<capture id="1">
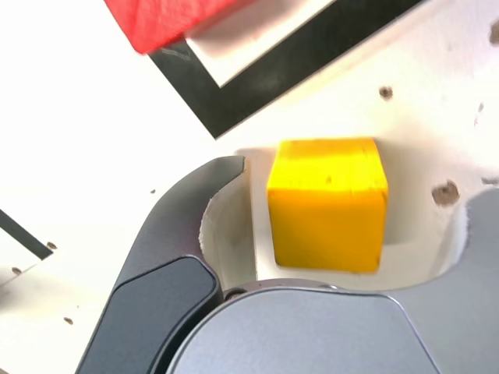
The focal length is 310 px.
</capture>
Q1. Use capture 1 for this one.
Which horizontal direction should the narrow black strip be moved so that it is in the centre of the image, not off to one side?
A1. right

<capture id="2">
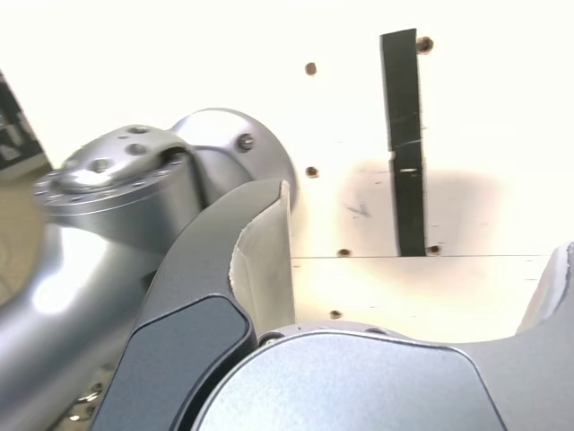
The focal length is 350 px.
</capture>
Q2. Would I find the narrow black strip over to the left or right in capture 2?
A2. right

